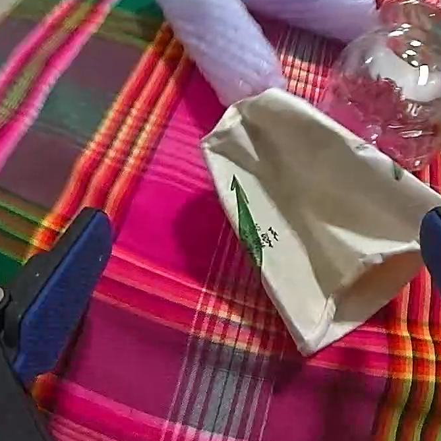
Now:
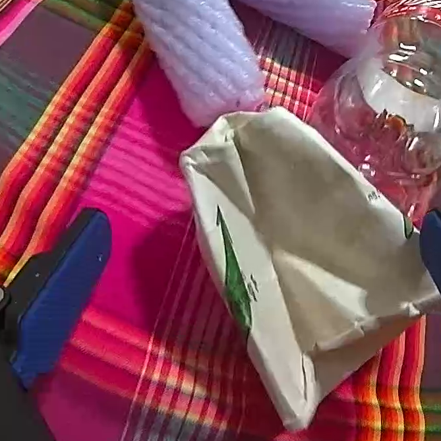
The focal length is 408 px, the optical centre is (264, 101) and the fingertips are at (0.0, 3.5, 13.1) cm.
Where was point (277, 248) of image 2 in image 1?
[296, 203]
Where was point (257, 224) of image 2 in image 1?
[269, 186]
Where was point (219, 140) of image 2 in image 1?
[229, 124]
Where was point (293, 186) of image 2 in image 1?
[297, 152]
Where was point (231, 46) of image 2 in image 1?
[252, 44]
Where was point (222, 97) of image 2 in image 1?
[249, 84]
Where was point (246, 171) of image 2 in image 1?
[256, 145]
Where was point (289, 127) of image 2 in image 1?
[281, 103]
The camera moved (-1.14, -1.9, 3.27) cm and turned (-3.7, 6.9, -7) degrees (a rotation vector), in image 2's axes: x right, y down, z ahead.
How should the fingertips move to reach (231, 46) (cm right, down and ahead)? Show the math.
Same point in image 1: (252, 44)
Lens distortion: small
Corrected for the turn = (252, 44) rotated by (3.7, -6.9, 7) degrees = (211, 12)
Disparity in y = 12 - 46 = -34 px
Pixels from centre = 12 - 101 = -89 px
Depth = (focal length * move down - pixels from centre * move ahead) / disparity = (408 * (-1.9) - (-89) * 3.27) / (-34) = (-775.2 - (-291.03)) / (-34) = -484.17 / (-34) = 14.2 cm
Right of the camera = (x - centre x) * depth / focal length = (231 - 264) * 14.2 / 408 = -1.1 cm
Down from the camera = (y - centre y) * depth / focal length = (46 - 101) * 14.2 / 408 = -1.9 cm
Offset = (right, down, depth) - fingertips = (-1.1, -1.9, 14.2) - (0.0, 3.5, 13.1) = (-1.1, -5.4, 1.1) cm
If I closed now, would that point be between the fingertips? no
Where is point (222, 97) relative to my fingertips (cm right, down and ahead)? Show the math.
Same point in image 1: (249, 84)
Lens distortion: small
Corrected for the turn = (249, 84) rotated by (3.7, -6.9, 7) degrees = (203, 52)
Disparity in y = 52 - 97 = -45 px
Pixels from centre = 52 - 101 = -49 px
Depth = (focal length * move down - pixels from centre * move ahead) / disparity = (408 * (-1.9) - (-49) * 3.27) / (-45) = (-775.2 - (-160.23)) / (-45) = -614.97 / (-45) = 13.7 cm
Right of the camera = (x - centre x) * depth / focal length = (222 - 264) * 13.7 / 408 = -1.4 cm
Down from the camera = (y - centre y) * depth / focal length = (97 - 101) * 13.7 / 408 = -0.1 cm
Offset = (right, down, depth) - fingertips = (-1.4, -0.1, 13.7) - (0.0, 3.5, 13.1) = (-1.4, -3.6, 0.6) cm
If I closed now, would that point be between the fingertips? no
